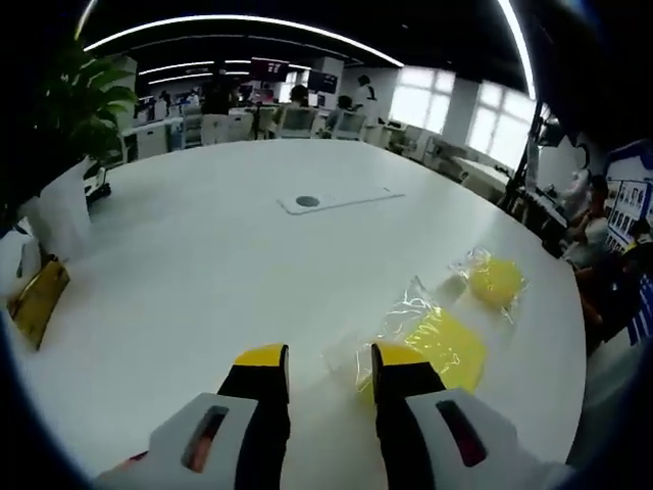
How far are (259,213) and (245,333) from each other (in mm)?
199

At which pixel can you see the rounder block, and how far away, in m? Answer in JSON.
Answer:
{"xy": [495, 281], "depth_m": 0.211}

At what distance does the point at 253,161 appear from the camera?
1.721ft

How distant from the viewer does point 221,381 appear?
0.12 metres

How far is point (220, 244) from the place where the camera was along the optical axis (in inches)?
9.66

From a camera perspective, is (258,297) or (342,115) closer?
(258,297)

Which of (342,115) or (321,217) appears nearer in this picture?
(321,217)

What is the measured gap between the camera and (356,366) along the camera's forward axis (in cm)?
15.4

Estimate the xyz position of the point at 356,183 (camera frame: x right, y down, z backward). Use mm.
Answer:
(61, -144, -489)

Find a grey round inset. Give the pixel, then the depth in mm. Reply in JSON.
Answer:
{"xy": [307, 201], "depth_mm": 369}

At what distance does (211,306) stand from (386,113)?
6.26 metres

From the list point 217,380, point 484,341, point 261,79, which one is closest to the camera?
point 217,380

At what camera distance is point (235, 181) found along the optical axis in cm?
40.6

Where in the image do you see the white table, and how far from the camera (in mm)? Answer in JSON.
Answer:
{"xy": [184, 245], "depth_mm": 231}

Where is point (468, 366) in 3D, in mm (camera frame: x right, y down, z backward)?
(101, 89, -116)

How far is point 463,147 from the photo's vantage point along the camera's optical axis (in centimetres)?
383.0

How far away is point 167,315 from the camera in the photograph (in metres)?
0.15

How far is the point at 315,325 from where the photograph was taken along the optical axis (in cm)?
18.2

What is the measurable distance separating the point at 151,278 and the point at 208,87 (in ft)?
8.54

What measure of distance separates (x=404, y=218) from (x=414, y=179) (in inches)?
12.61
